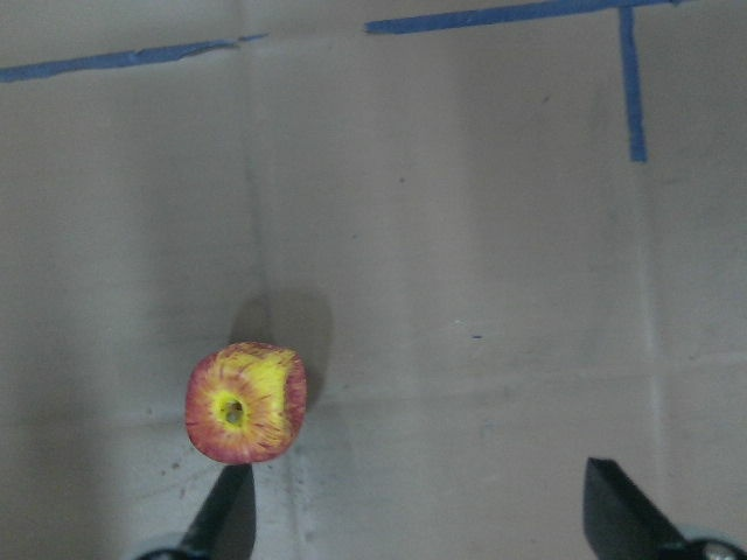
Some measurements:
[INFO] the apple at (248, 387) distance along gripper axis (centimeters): 13
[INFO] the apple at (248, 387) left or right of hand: left
